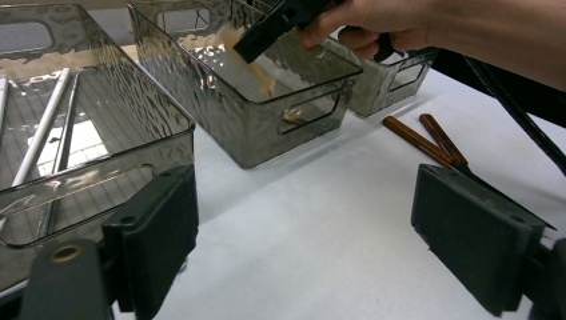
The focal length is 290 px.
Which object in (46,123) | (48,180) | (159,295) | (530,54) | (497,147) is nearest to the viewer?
(159,295)

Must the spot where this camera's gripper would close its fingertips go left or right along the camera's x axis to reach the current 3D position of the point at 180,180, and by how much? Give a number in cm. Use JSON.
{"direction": "left", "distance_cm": 4.0}

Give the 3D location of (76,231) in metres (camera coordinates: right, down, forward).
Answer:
(-0.130, 0.045, 0.182)

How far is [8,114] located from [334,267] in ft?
1.112

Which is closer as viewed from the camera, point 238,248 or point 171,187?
point 171,187

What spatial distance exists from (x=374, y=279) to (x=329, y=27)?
0.208 metres

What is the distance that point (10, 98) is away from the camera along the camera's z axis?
0.983 ft

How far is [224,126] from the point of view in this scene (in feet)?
0.905

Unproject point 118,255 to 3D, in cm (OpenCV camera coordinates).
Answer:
(-3.7, 2.1, 6.4)

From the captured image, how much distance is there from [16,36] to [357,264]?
411mm

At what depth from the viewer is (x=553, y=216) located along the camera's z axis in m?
0.304

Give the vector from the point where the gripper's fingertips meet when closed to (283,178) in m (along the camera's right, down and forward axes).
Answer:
(-0.009, 0.010, 0.169)

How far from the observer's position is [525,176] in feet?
1.140

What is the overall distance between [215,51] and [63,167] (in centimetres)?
28.7

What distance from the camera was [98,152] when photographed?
26.4cm

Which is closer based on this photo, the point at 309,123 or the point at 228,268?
the point at 228,268

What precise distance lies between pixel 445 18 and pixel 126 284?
26.8 cm

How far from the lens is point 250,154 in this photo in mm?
269

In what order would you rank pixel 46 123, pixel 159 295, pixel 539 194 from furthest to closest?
1. pixel 539 194
2. pixel 46 123
3. pixel 159 295

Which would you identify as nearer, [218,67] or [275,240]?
[275,240]

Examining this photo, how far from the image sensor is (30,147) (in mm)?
250

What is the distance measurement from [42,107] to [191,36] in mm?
221

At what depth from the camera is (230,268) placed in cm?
20.9

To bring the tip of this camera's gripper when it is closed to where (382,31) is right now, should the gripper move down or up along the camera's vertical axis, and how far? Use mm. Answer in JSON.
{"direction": "up", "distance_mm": 119}

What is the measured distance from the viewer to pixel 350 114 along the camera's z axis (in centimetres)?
38.8

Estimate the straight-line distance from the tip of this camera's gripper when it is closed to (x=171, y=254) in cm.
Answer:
5.6

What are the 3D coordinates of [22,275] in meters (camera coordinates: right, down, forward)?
(-0.158, 0.070, 0.175)
